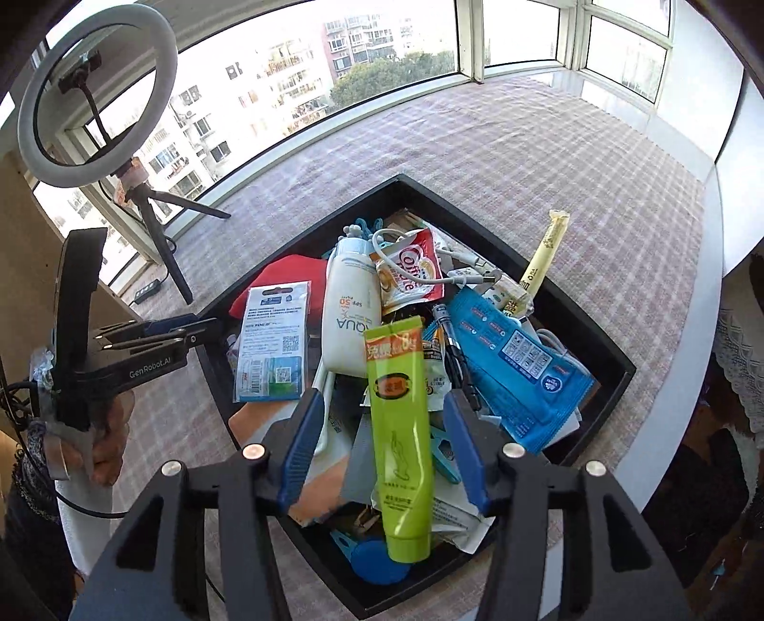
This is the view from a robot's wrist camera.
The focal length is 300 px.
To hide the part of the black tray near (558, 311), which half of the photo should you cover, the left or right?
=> right
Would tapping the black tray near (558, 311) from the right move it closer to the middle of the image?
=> yes
